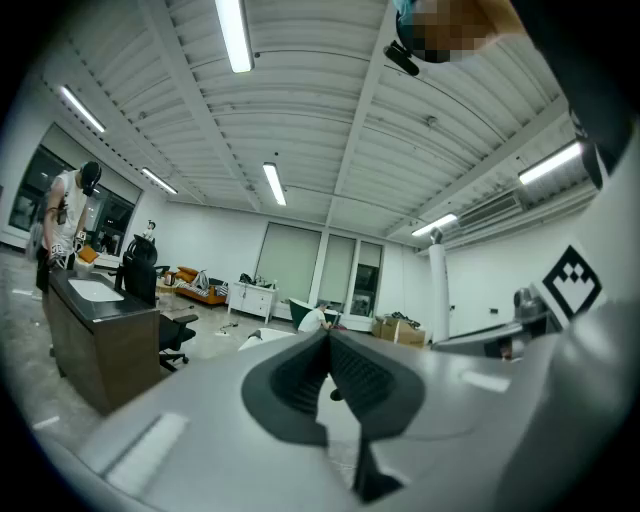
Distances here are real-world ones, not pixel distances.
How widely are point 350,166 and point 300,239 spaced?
2435mm

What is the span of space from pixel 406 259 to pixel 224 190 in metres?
5.286

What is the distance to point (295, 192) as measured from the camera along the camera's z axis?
2971 mm

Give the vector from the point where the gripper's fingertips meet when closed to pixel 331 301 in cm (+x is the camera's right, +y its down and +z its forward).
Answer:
(22.9, 114.5, 373.5)

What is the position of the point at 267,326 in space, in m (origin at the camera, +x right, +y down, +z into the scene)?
(-1.146, 1.475, 2.867)

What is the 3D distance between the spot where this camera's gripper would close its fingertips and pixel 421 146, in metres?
2.227

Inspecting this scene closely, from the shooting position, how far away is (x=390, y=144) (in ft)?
4.930

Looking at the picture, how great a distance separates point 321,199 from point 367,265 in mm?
2217

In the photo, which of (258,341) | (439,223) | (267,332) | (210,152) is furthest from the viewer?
(439,223)

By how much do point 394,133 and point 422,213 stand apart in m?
1.701

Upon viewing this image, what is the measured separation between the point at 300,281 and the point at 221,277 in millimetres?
2131

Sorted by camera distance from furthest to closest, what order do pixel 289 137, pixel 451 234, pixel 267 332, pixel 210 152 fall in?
pixel 451 234 > pixel 210 152 > pixel 289 137 > pixel 267 332

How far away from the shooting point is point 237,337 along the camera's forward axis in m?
1.978

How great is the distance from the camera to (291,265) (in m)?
3.915

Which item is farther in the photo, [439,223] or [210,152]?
[439,223]

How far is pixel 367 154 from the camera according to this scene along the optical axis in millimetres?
1745

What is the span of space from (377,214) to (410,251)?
1893 millimetres

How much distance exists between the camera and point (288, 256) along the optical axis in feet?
12.944

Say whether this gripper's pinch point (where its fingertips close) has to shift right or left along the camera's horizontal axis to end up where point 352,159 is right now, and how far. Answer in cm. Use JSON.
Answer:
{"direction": "right", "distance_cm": 41.6}

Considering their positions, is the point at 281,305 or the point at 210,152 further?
the point at 281,305

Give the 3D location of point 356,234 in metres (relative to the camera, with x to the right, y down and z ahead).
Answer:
(0.970, -0.615, 4.201)

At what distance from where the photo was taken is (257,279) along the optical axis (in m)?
3.472

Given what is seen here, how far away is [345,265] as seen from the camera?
4.052m

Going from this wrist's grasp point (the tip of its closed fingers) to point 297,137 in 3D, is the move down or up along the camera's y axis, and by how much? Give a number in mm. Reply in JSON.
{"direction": "up", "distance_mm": 1594}

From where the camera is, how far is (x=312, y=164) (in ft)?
6.938

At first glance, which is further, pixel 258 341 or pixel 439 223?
pixel 439 223

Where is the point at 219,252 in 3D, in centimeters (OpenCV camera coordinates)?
(-280.5, -9.5, 363.3)
